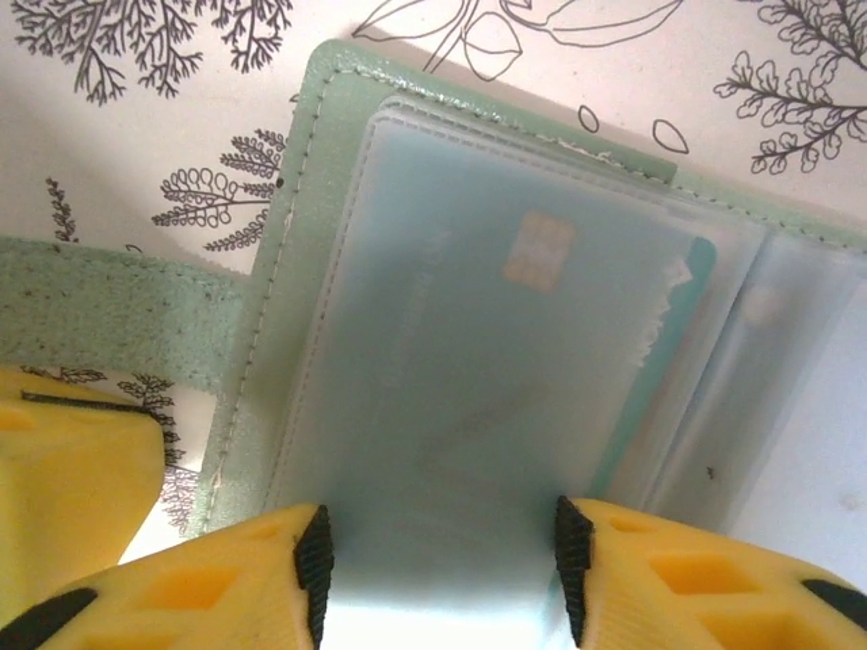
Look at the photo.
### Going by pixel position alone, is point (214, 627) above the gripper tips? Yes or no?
No.

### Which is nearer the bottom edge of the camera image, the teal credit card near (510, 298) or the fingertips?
The fingertips are closer to the bottom edge than the teal credit card near (510, 298).

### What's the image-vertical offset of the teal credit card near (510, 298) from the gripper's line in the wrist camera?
A correction of 3.9 centimeters up.

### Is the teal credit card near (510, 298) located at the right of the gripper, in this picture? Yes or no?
Yes.

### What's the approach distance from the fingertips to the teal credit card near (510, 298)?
1.1 centimeters.

